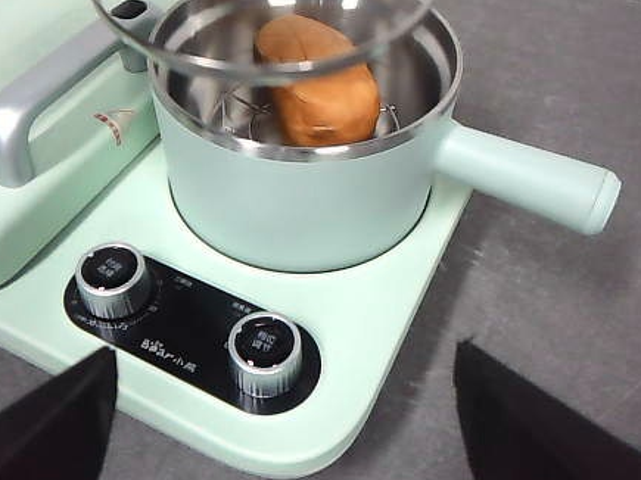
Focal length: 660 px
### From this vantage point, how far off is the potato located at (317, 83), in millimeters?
I'd say 320 millimeters.

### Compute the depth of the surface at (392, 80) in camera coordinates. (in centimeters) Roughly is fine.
Maybe 36 centimeters.

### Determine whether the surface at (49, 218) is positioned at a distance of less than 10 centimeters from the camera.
no

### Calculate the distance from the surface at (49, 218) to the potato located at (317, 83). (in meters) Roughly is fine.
approx 0.16 meters

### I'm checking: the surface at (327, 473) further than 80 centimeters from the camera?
no

